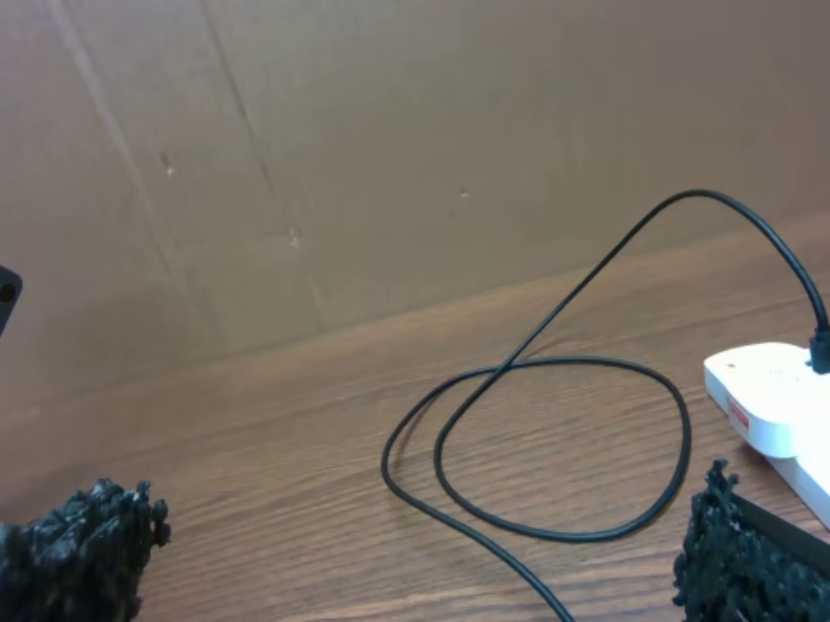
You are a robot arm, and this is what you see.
How far sideways must you move the gripper to be aligned with the black plug?
A: 227 mm right
B: 227 mm left
A: 227 mm right

How far must I push the gripper forward so the fingertips line up with the black plug?
A: 205 mm
B: 97 mm
C: 430 mm
A: 205 mm

